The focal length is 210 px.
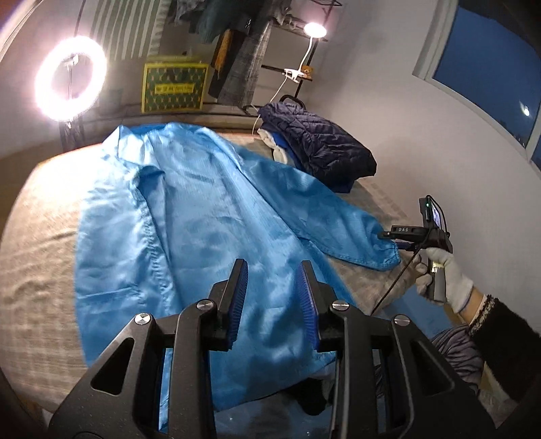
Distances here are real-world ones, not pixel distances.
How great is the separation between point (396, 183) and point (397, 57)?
0.890 m

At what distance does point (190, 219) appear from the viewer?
34.5 centimetres

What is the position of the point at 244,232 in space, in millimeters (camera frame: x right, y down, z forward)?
(-47, 34, 357)

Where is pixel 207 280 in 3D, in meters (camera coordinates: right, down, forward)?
(-0.092, 0.097, 0.274)

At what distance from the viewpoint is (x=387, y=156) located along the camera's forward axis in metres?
1.168

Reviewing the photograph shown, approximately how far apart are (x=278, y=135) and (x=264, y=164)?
11.8 cm

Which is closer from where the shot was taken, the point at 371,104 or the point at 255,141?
the point at 255,141

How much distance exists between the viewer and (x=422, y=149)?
0.943 metres

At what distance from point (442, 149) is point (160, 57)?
5.326 feet

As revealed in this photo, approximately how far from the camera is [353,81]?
49.28 inches

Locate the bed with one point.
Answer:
(41, 270)

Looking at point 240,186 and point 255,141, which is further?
point 255,141

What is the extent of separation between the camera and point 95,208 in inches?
11.51

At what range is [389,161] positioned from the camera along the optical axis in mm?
1165

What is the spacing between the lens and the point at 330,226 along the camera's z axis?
1.422 feet

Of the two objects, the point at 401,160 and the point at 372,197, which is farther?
the point at 401,160

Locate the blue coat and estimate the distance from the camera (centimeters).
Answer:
[189,216], 34.9 centimeters

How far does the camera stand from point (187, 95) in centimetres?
89.2

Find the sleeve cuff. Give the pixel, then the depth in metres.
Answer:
(385, 253), 0.427 metres

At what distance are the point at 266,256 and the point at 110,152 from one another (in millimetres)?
499

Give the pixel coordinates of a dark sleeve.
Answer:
[507, 340]
